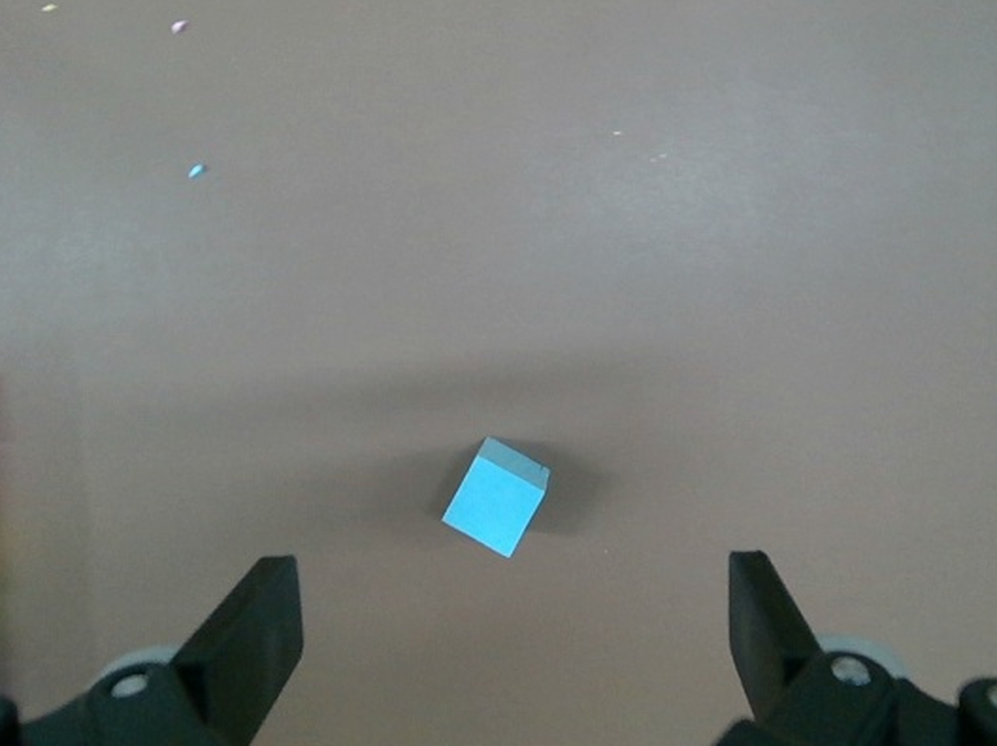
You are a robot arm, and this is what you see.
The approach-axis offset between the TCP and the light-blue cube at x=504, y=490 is 36.8 cm.
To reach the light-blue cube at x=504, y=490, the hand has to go left.
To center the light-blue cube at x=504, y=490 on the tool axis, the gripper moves 3.1 cm to the left and 12.8 cm down.
